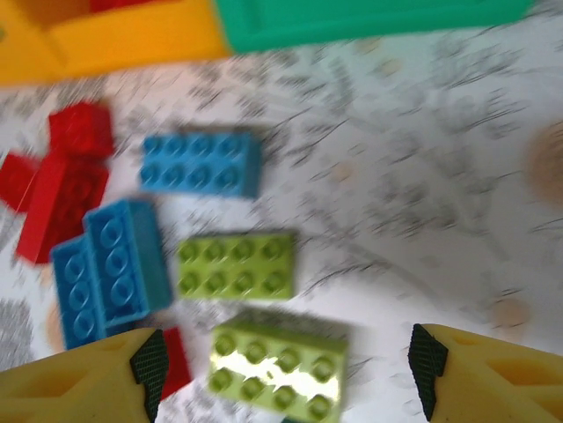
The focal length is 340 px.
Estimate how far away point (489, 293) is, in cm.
14.3
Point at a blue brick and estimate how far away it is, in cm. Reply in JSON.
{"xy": [202, 163], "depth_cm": 17.3}
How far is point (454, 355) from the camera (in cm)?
7.2
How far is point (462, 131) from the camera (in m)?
0.15
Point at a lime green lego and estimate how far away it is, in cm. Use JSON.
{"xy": [241, 266], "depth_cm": 17.1}
